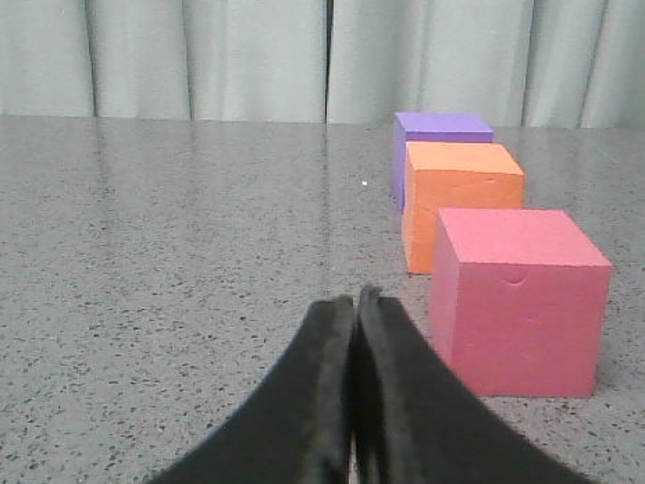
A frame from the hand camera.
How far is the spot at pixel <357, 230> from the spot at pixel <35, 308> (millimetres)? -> Just about 197 mm.
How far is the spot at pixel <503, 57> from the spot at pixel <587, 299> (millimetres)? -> Just about 485 mm.
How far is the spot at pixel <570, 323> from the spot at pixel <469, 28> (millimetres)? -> Just about 492 mm.
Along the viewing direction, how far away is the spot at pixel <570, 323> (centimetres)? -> Around 26.9 cm.
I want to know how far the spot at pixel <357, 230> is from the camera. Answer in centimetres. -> Maybe 45.1 cm.
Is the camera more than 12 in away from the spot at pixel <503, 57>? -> yes
